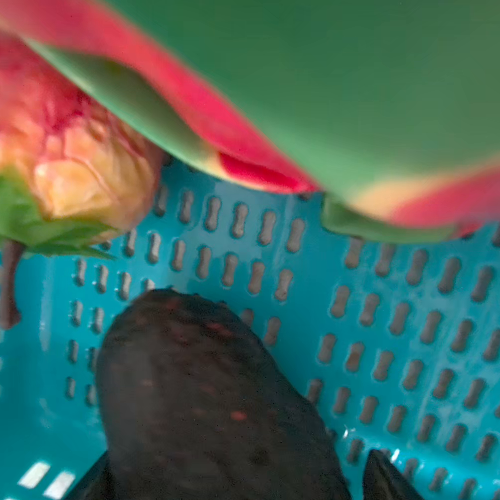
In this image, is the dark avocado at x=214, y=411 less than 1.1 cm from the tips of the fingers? No
